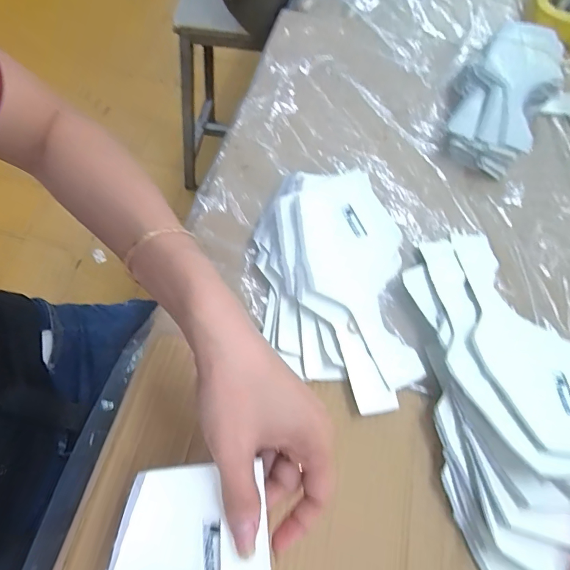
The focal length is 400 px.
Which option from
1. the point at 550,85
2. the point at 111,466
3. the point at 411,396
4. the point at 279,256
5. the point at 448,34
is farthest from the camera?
the point at 448,34

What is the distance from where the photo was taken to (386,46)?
0.532 m

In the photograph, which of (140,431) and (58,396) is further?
(58,396)

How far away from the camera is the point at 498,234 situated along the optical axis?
0.401m

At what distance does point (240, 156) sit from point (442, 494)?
36.9cm

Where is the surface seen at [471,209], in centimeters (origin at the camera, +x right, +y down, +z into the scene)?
(19.1, -7.7, 41.4)

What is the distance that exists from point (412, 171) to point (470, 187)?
0.207ft

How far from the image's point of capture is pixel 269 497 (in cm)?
22.4

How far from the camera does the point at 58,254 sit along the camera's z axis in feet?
3.832

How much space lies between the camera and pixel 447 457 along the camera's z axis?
29.2cm

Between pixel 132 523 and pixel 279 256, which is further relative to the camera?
pixel 279 256

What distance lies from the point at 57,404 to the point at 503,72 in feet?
1.851

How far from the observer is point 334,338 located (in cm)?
33.2

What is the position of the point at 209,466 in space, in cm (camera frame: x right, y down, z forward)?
(-4.3, 10.3, 22.0)

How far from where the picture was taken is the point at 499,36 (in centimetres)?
45.8

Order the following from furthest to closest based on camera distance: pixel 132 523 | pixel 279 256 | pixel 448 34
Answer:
pixel 448 34 > pixel 279 256 > pixel 132 523

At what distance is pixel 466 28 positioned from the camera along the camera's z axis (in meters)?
0.536

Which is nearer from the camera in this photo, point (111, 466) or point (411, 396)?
point (111, 466)

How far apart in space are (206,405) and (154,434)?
127mm

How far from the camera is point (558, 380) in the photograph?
318 mm

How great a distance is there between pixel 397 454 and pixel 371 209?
212 millimetres

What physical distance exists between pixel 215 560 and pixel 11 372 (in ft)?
0.788

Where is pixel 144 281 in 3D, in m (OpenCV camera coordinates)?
(-0.091, -0.002, 0.254)
